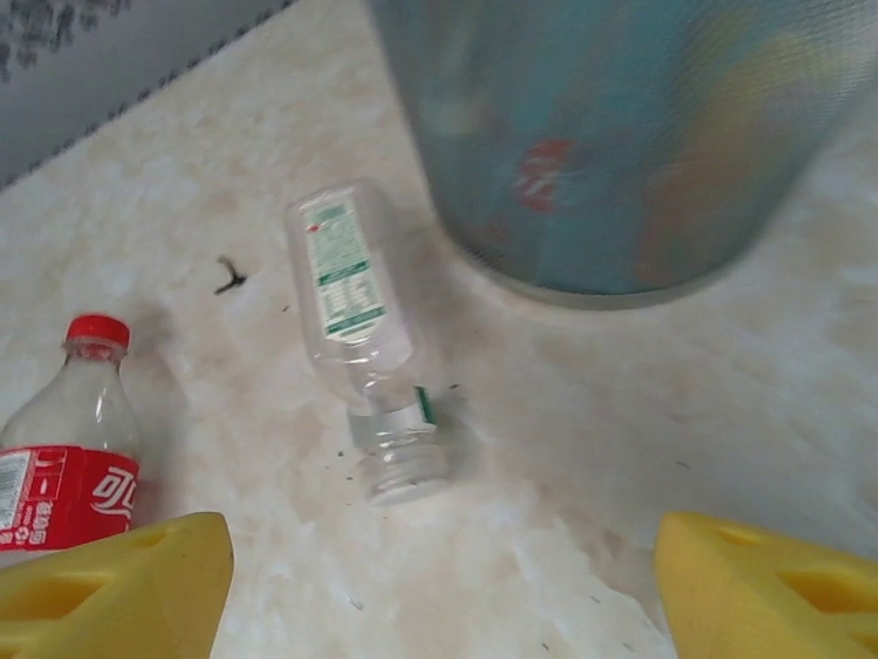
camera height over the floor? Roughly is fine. approximately 0.27 metres
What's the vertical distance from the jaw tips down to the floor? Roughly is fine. approximately 0.17 metres
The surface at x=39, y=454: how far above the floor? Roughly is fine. approximately 0.06 metres
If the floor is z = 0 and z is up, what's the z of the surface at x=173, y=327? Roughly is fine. approximately 0.00 metres
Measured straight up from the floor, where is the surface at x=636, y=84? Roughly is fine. approximately 0.16 metres
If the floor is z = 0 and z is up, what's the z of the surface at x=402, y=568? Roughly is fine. approximately 0.00 metres
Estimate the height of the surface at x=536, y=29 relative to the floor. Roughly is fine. approximately 0.17 metres
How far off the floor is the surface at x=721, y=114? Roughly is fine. approximately 0.14 metres
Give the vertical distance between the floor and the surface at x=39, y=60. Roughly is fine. approximately 0.03 metres
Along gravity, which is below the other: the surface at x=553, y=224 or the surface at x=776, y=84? the surface at x=553, y=224
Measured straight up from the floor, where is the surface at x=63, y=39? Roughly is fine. approximately 0.04 metres
